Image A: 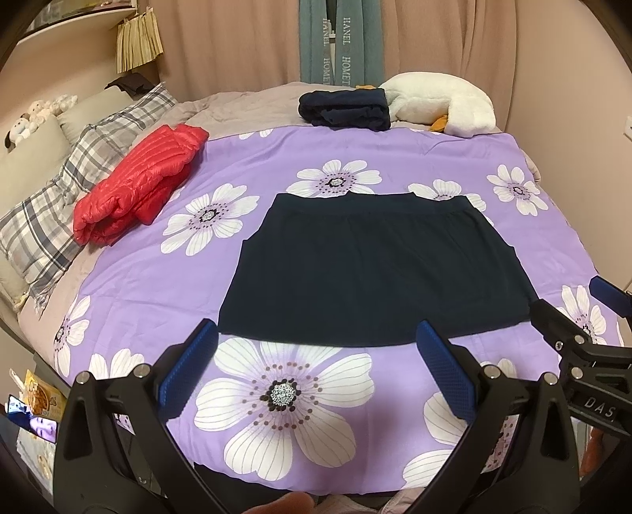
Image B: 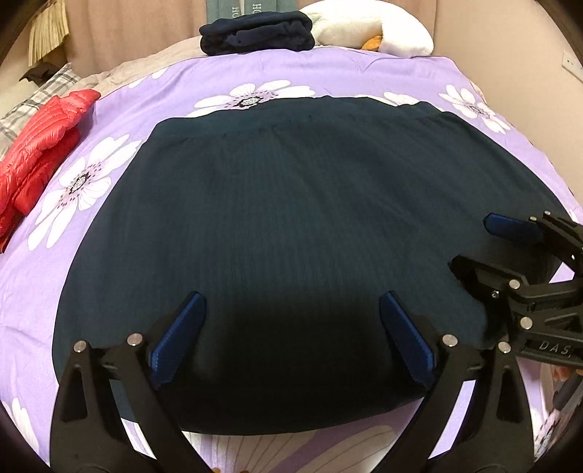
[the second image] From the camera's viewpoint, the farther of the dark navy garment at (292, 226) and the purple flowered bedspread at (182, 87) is the purple flowered bedspread.
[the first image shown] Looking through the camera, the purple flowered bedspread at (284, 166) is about 0.697 metres away.
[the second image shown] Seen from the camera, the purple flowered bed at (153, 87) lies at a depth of 0.396 metres.
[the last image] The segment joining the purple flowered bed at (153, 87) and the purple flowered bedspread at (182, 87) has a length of 0.086 metres.
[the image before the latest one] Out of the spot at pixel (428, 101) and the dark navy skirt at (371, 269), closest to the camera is the dark navy skirt at (371, 269).
